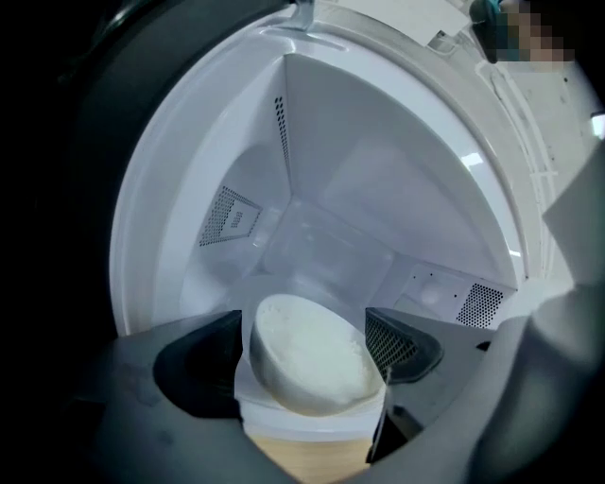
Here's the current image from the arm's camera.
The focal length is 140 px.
So how far away from us is the spot at pixel 314,216 in this picture?
1) 204 mm 2) 287 mm
2
Assess if the spot at pixel 399,139 is at a larger distance from the camera than the spot at pixel 434,197.
1) Yes 2) No
2
Which is the closer of the two, the spot at pixel 281,284 or the spot at pixel 235,176?
1) the spot at pixel 235,176 2) the spot at pixel 281,284
1
Checking: how far is the spot at pixel 329,279 from my camera right now?
1) 122 mm 2) 303 mm 3) 478 mm 4) 192 mm
2
